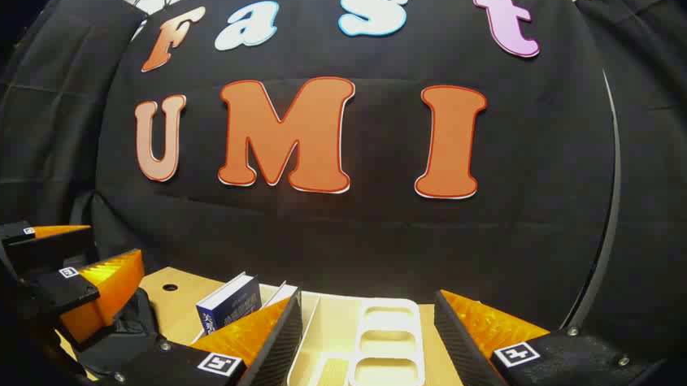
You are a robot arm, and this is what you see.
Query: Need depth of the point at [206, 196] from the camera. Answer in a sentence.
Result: It's about 700 mm away.
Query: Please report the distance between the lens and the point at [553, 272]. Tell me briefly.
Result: About 576 mm from the camera.
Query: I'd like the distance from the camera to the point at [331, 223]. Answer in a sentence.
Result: It's about 655 mm away.
